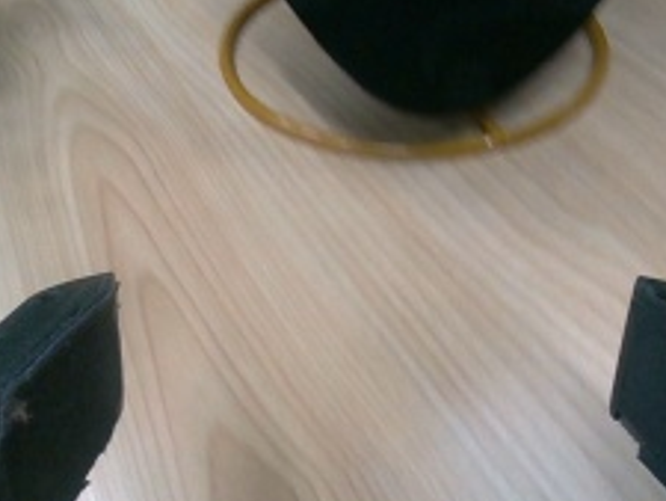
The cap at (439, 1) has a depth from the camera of 20.7 cm.
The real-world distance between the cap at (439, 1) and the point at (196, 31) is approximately 13.4 cm.
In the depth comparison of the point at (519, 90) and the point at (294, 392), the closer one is the point at (294, 392).
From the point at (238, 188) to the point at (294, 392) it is 8.4 cm.
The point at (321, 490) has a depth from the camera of 14.7 cm.
